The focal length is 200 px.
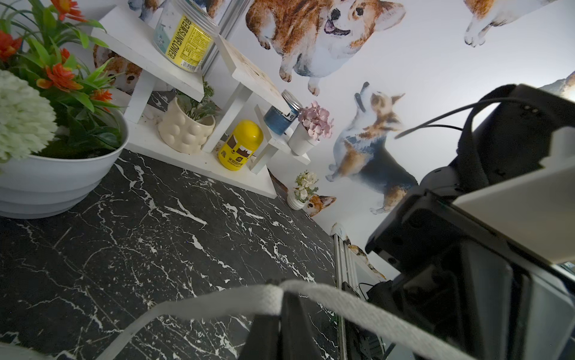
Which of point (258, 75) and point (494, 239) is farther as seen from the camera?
point (258, 75)

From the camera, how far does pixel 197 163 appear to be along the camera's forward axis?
46.3cm

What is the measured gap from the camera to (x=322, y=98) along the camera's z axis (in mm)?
649

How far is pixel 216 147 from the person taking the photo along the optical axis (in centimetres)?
53.9

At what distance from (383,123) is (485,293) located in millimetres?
621

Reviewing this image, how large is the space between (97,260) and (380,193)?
0.738 metres

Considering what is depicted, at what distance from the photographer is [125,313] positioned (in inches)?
9.11

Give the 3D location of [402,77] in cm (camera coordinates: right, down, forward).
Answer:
(35.7, -26.9, 58.7)

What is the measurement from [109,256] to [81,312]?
0.060 m

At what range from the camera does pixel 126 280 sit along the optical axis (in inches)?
9.88

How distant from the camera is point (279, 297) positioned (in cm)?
7.8

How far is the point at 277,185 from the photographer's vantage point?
0.706 metres

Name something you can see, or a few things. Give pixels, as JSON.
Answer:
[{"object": "flat white lace", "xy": [218, 299]}]

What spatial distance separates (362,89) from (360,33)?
0.467 feet

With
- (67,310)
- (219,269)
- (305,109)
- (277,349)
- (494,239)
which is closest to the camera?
(277,349)

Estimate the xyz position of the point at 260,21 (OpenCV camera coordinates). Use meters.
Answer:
(-0.064, -0.440, 0.613)

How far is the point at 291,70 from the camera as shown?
0.641 meters

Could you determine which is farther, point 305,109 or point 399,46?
point 399,46
